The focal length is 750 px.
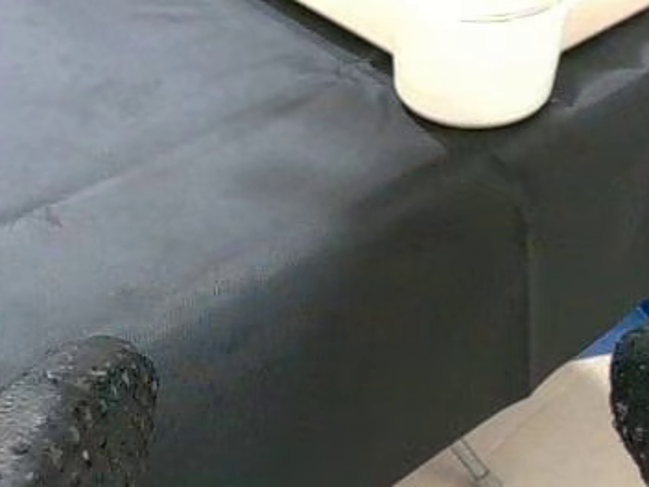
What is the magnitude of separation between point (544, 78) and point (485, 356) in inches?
4.45

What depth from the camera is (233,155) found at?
0.27 m

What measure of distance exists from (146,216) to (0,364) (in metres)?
0.07

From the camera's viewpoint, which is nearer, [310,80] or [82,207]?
[82,207]

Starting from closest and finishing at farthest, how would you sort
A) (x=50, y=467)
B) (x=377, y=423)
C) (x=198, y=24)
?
(x=50, y=467) < (x=377, y=423) < (x=198, y=24)

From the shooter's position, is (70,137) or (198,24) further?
(198,24)

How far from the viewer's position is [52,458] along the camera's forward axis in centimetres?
6.9

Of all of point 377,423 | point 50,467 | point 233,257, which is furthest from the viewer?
point 377,423

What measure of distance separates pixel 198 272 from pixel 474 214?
0.10 meters

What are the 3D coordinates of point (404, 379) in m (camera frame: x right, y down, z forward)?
(0.031, 0.051, 0.279)

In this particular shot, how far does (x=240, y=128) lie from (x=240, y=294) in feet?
0.26

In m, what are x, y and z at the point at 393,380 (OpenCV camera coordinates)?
(0.026, 0.052, 0.276)

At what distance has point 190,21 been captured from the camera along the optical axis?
34.5cm

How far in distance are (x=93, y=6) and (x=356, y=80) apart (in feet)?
0.48

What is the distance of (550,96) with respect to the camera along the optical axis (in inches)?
11.22

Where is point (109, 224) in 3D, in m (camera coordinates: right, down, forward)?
(-0.072, -0.006, 0.250)

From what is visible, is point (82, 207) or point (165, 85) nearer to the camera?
point (82, 207)

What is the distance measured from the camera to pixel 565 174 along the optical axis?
0.29 metres

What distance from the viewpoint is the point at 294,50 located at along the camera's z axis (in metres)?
0.32

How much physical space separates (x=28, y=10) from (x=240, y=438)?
9.53 inches

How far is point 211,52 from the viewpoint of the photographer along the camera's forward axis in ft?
1.06

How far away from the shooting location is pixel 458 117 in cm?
25.4

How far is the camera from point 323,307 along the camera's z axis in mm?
246
